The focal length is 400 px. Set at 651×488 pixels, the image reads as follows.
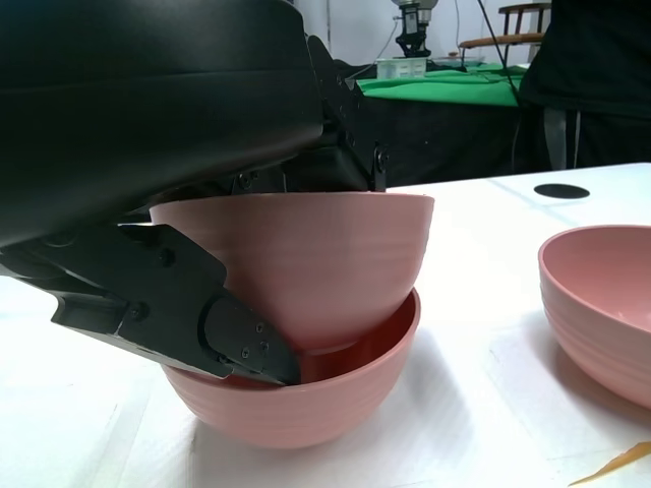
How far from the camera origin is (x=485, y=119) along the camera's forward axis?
2.783 feet

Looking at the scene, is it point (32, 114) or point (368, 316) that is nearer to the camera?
point (32, 114)

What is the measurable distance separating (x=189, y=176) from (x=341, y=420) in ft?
0.358

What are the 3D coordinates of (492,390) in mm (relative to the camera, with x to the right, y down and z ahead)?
(82, 75, 204)

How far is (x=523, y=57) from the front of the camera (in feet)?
3.684

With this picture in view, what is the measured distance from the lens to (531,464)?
16.6 centimetres

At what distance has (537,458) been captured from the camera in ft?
0.552

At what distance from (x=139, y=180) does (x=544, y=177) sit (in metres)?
0.590

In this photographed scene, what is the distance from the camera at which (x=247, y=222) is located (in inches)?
4.52

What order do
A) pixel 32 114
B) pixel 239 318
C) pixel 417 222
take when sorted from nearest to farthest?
1. pixel 32 114
2. pixel 239 318
3. pixel 417 222

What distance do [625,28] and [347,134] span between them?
76.4 centimetres

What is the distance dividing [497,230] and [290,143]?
13.96 inches

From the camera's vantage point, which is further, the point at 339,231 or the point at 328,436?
the point at 328,436

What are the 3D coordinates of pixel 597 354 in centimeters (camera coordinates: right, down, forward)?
(11.5, 4.8, 17.3)

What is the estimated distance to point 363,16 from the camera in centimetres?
188.0

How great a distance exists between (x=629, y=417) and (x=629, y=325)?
61mm

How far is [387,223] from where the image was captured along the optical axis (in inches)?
4.91

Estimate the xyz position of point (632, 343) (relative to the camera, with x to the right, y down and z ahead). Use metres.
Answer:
(0.118, 0.039, 0.156)

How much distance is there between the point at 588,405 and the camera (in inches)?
7.56

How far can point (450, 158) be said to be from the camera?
868 mm

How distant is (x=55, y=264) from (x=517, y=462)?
7.17 inches

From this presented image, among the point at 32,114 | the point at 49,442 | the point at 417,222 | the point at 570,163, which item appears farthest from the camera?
the point at 570,163
